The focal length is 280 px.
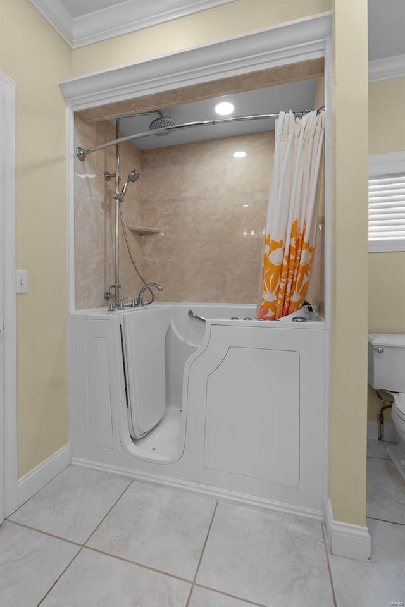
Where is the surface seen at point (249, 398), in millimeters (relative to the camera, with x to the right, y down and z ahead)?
(215, 438, 1310)

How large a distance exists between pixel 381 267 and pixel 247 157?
1.33 m

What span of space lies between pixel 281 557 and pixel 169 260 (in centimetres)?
203

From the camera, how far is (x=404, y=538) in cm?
114

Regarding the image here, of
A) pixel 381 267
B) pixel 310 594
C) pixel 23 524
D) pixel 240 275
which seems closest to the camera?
pixel 310 594

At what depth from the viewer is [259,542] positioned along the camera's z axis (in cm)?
112

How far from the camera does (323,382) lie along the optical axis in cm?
121

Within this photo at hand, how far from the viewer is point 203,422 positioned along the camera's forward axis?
1.38m

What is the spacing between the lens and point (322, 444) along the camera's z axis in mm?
1211

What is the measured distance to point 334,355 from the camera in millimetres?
1109

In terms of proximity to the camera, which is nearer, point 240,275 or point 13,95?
point 13,95

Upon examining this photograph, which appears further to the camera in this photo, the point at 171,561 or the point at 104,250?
the point at 104,250

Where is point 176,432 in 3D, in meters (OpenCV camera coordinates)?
(-0.16, 0.82, 1.79)

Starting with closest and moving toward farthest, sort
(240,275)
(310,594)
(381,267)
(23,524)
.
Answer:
(310,594) < (23,524) < (381,267) < (240,275)

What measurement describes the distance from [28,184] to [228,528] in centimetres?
180

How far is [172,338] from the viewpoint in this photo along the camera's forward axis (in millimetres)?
2219

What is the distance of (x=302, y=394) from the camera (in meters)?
1.24

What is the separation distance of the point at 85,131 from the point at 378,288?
2.14m

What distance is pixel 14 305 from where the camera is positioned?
130cm

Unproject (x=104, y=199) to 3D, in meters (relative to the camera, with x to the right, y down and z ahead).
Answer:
(-0.69, -0.73, 1.99)

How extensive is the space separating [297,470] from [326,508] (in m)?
0.17

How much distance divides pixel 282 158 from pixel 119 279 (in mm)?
1443
